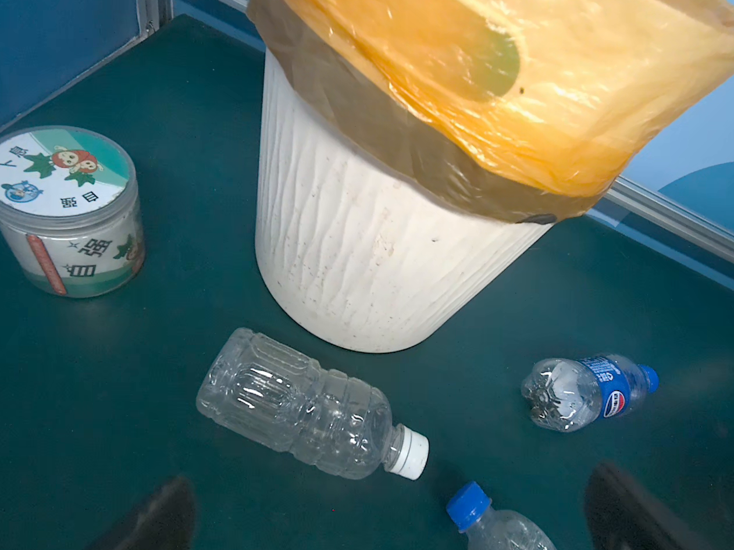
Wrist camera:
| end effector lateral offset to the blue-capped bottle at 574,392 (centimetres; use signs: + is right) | +16.9 |
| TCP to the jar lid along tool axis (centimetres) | 18.0 |
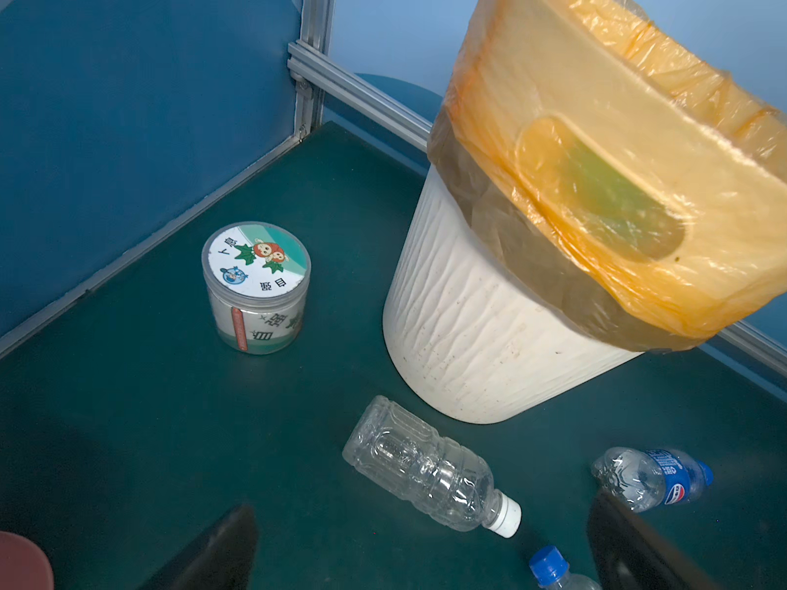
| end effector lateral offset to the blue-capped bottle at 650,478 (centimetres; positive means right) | +24.3 |
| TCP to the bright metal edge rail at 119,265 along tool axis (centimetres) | 25.9 |
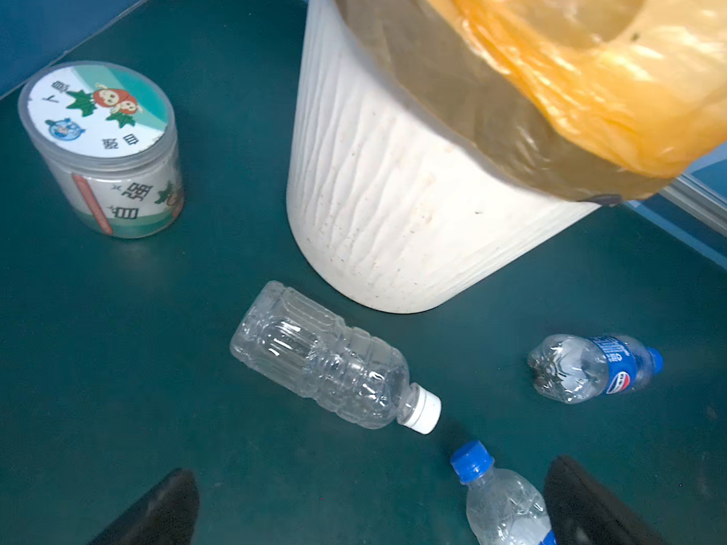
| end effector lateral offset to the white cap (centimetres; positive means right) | +4.2 |
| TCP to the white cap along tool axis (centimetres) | 12.1 |
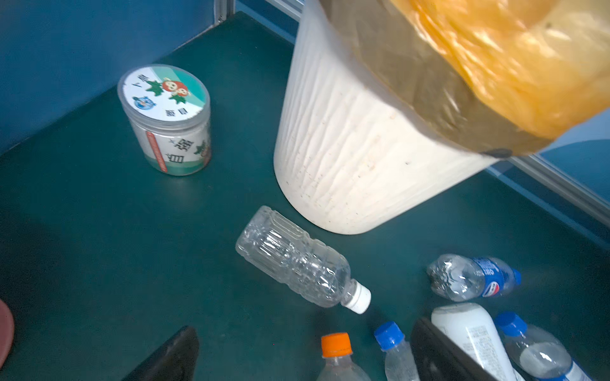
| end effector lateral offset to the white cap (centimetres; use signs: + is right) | +6.5 |
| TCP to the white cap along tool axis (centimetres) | 10.4 |
